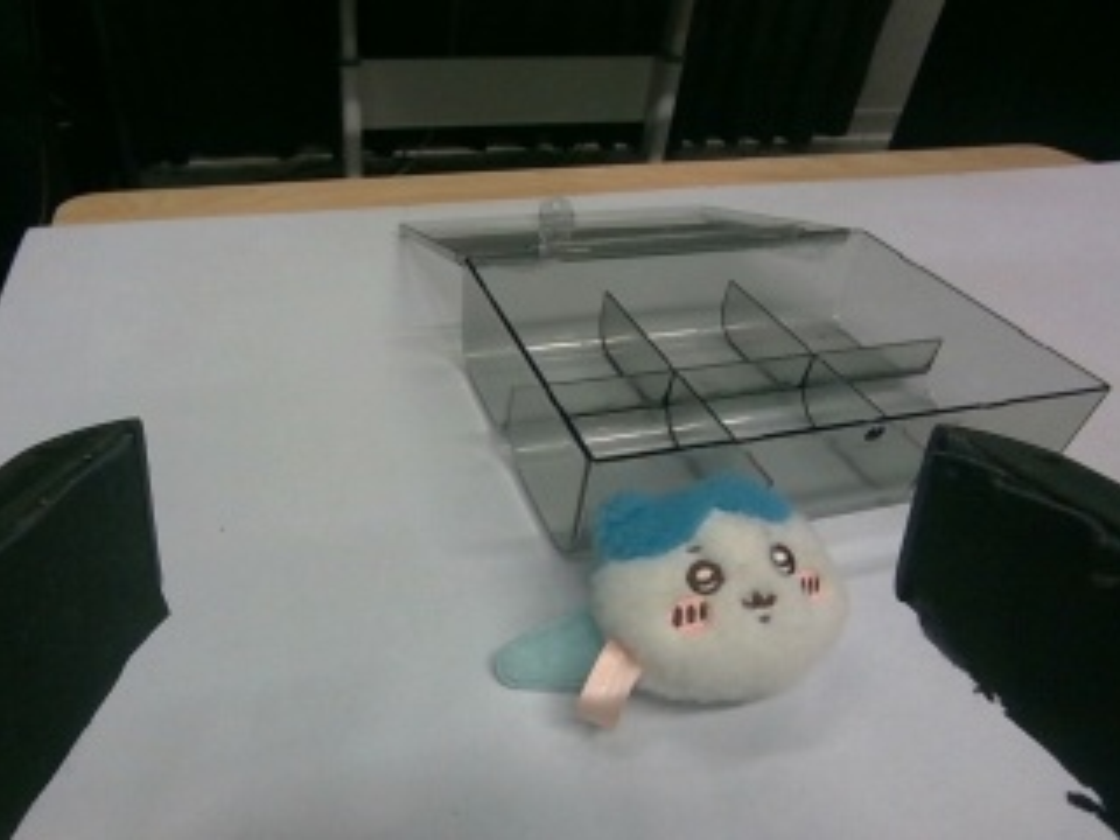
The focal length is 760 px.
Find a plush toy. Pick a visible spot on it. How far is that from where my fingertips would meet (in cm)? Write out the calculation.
Where the fingertips would meet: pixel (520, 471), depth ~ 11.4 cm
Plush toy: pixel (715, 617), depth ~ 17.9 cm
Forward = object depth - fingertip depth = 17.9 - 11.4 = 6.5 cm
Right of the fingertips ~ 5.2 cm
Down from the fingertips ~ 3.9 cm
Distance = sqrt(forward**2 + right**2 + down**2) = sqrt(6.5**2 + 5.2**2 + 3.9**2) = 9.2 cm
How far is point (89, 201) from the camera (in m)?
0.489
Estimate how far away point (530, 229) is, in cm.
41.9
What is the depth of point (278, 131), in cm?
202.3
